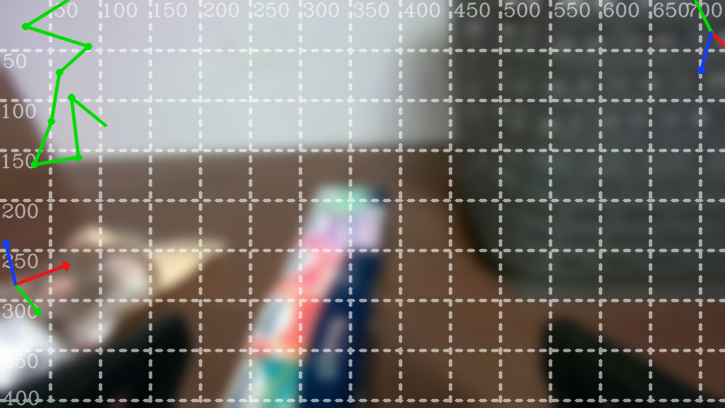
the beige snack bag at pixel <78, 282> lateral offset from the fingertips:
Left by 245 mm
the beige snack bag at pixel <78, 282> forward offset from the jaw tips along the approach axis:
179 mm
